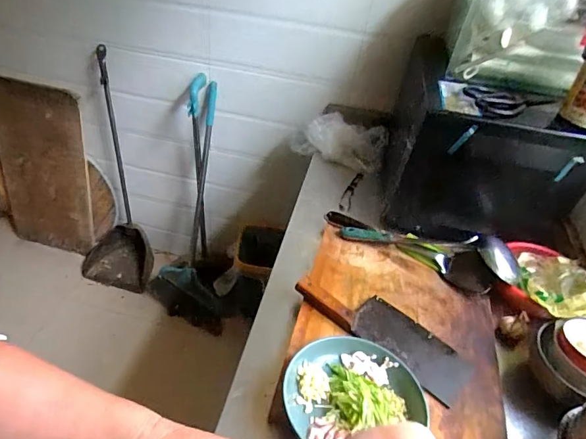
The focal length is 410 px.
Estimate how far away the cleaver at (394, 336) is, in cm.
67.2
